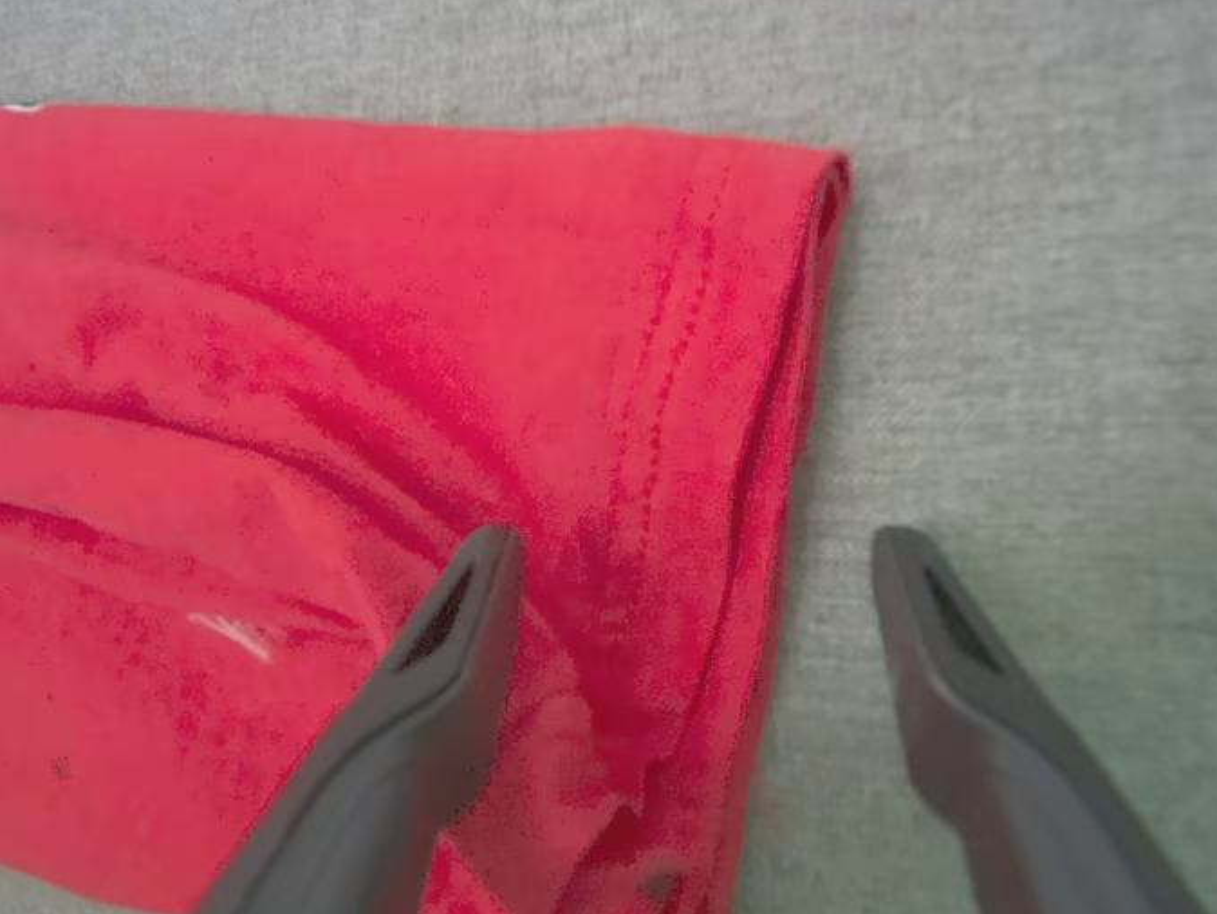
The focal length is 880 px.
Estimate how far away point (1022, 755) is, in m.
0.075
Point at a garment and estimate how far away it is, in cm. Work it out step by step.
Position in the image: (53, 396)
Edge pixels: (91, 894), (200, 114)
Apparent size = √((200 − 91)² + (894 − 114)²) = 788 px
Actual size ≈ 13.4 cm
Distance = focal length × actual size ÷ apparent size = 880 × 13.4 ÷ 788 = 15.0 cm
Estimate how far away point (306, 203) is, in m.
0.135
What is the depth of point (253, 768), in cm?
13.8
